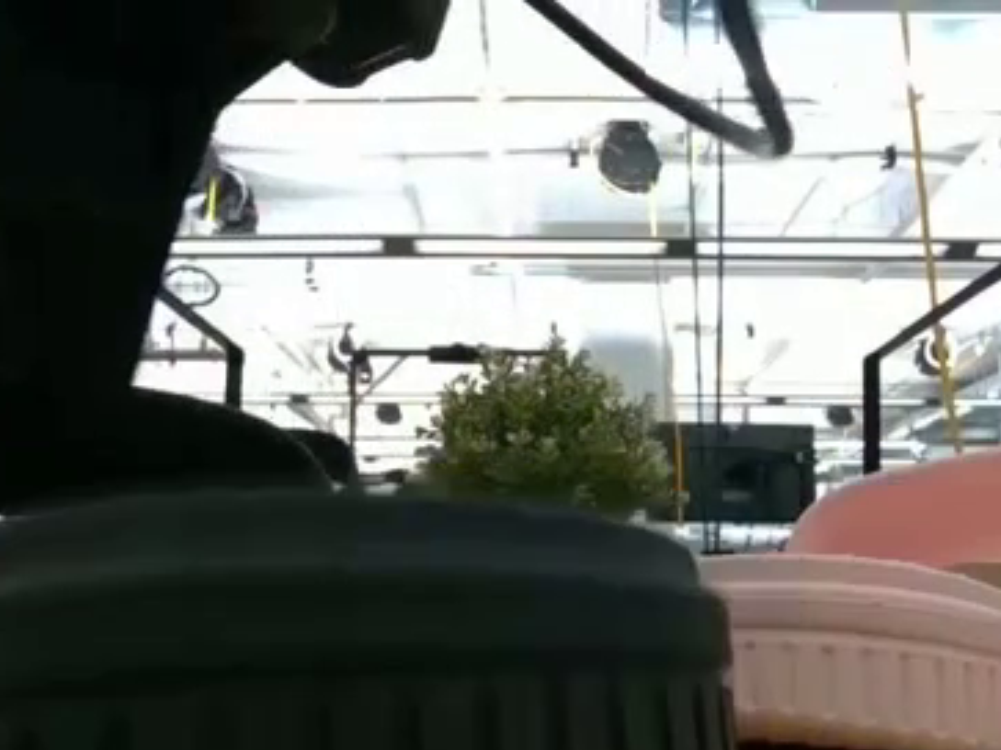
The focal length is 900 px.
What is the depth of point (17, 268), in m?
0.137
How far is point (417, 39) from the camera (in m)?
0.200
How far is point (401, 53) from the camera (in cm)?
20.7
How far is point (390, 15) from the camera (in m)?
0.194
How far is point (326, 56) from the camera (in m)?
0.217
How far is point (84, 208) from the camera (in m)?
0.140
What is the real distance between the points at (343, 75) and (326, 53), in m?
0.008
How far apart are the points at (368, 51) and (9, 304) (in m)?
0.109
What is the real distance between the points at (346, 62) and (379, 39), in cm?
1.6
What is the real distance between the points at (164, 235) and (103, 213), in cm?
1.0
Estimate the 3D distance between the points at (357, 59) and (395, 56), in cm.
1.2
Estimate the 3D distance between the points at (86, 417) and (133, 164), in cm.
4.2
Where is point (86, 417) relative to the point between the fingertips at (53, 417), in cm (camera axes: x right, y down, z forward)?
1.4, 0.1, -1.6
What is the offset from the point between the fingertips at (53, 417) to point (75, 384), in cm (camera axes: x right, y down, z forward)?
1.4, -0.4, -1.9
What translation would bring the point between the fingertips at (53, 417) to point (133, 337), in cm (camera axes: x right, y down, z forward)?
2.2, -1.2, -1.6
